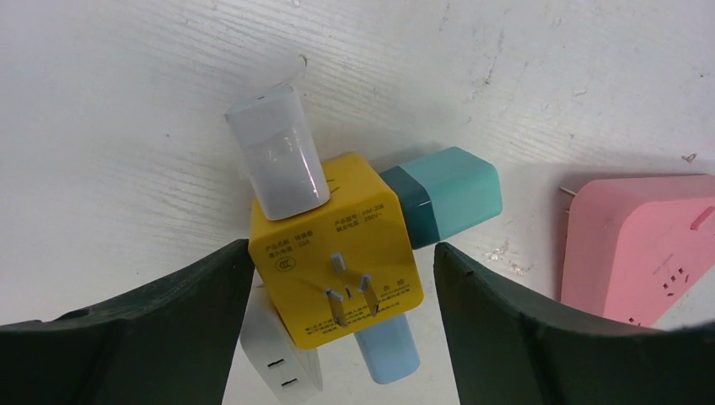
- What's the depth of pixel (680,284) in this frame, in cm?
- approx. 23.0 cm
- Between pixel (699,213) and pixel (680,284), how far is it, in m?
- approx. 0.057 m
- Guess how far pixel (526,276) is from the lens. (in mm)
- approx. 243 mm
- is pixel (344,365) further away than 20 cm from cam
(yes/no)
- yes
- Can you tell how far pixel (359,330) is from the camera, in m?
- approx. 0.157 m
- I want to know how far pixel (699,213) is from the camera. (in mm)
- approx. 201 mm
